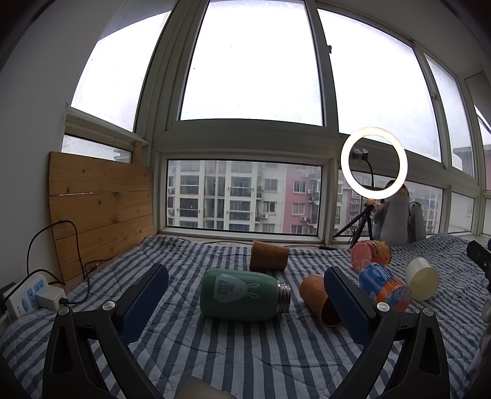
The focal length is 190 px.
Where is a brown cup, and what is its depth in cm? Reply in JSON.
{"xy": [269, 259], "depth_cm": 41.1}
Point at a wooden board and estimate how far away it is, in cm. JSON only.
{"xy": [101, 215], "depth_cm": 38.8}
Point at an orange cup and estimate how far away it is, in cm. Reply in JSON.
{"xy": [319, 299], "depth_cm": 22.9}
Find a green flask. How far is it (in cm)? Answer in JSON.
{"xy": [242, 295], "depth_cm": 22.7}
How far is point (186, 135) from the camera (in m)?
0.660
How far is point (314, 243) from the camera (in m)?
0.699
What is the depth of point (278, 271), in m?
0.419
